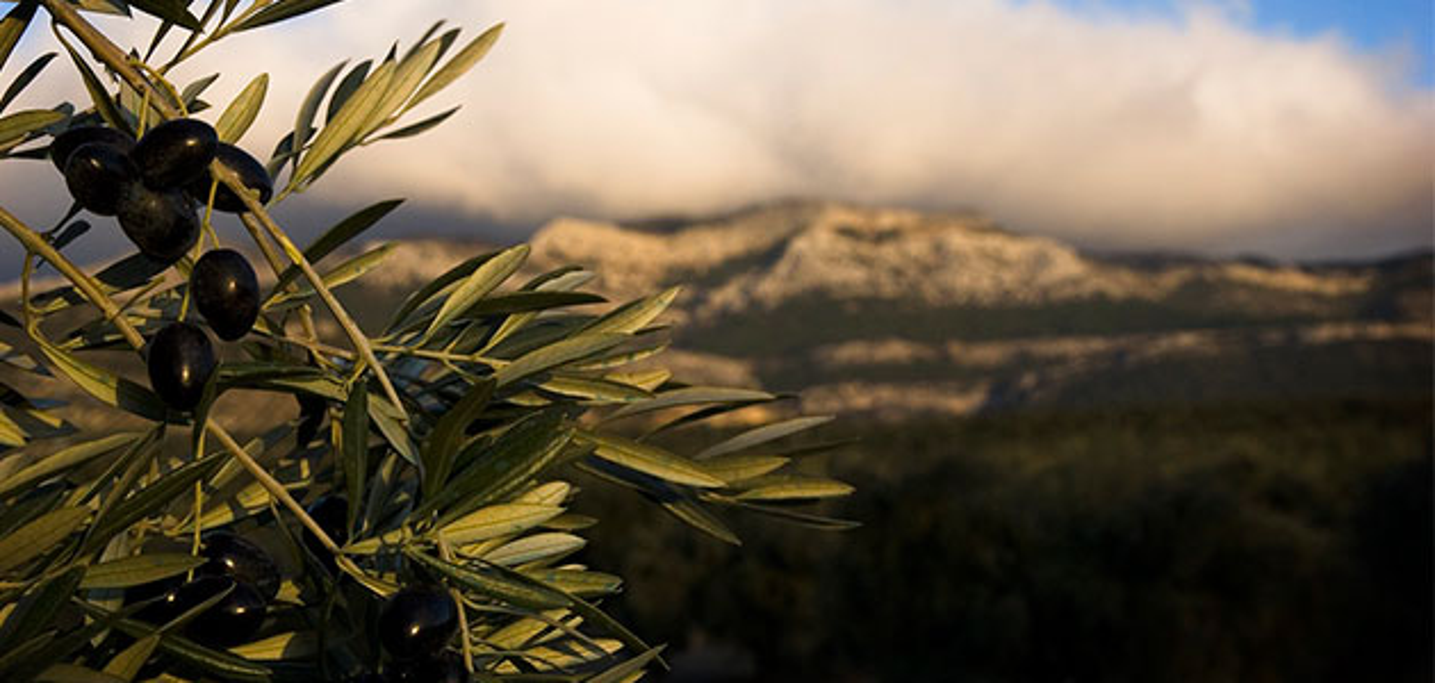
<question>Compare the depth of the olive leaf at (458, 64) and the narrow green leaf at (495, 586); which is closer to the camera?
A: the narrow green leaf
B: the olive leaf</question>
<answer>A</answer>
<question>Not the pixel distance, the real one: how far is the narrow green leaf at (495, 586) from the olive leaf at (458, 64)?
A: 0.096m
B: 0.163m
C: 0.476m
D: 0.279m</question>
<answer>B</answer>
